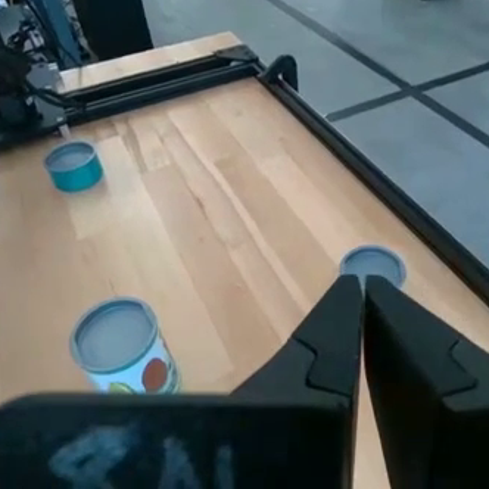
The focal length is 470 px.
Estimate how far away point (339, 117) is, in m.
2.330
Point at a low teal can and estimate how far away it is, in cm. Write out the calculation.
Pixel: (72, 164)
Endpoints: (48, 174), (97, 158)
Size in pixels = √((97 - 48)² + (174 - 158)²) = 52 px
Real size ≈ 6.1 cm
Depth = focal length · real size / size in pixels = 470 · 6.1 / 52 = 55.1 cm
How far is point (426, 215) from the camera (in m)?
0.545
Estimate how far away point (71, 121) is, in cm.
70.7
